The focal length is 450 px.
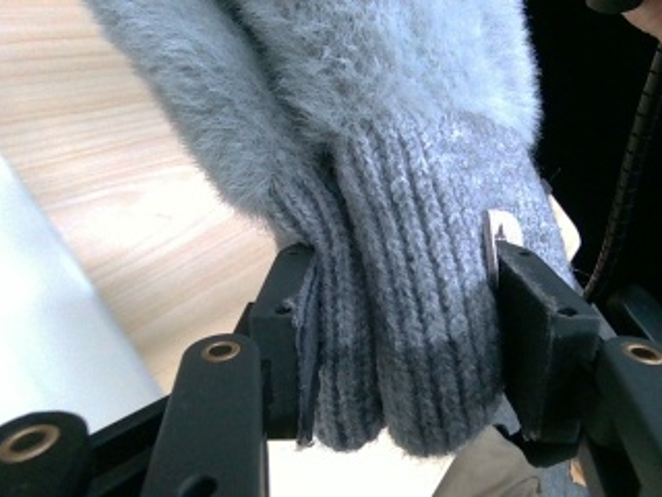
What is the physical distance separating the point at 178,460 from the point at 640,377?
0.195 ft

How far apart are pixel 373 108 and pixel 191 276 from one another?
0.20 m

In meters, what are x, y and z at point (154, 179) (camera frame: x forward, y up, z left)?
(0.283, 0.042, 0.107)

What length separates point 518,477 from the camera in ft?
1.42

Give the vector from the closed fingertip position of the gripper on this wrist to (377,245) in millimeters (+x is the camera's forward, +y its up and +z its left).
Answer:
(-24, 8, 9)

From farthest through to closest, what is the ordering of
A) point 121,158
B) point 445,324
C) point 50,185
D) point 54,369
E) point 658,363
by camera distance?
1. point 121,158
2. point 50,185
3. point 54,369
4. point 445,324
5. point 658,363

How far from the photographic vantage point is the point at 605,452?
0.212ft

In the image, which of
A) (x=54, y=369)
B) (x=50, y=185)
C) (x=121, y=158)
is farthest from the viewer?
(x=121, y=158)

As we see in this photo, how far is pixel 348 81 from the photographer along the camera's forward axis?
96mm

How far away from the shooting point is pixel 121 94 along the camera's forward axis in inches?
11.70

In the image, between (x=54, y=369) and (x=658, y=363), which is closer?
(x=658, y=363)

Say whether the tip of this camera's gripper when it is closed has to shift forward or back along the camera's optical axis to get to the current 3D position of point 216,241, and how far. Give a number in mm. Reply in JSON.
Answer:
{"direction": "forward", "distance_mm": 173}

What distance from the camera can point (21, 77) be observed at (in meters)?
0.27

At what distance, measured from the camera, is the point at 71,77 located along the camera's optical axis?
28.4 cm

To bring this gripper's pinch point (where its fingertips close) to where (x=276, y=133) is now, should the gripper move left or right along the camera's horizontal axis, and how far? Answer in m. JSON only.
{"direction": "left", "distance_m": 0.030}

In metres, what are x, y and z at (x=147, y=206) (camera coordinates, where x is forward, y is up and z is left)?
(0.273, 0.025, 0.107)

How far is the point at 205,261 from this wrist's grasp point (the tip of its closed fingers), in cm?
18.8

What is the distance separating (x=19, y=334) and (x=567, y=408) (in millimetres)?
230

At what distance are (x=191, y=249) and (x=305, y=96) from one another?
0.641ft

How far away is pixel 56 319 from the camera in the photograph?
0.734 ft

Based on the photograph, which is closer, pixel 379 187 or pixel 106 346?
pixel 379 187

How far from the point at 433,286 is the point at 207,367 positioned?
4.3 cm

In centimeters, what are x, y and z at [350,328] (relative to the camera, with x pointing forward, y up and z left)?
(9.1, -1.6, -0.4)

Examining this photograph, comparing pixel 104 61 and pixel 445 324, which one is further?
pixel 104 61

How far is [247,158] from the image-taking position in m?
0.10

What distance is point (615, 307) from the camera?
45.9 centimetres

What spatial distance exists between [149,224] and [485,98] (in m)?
0.22
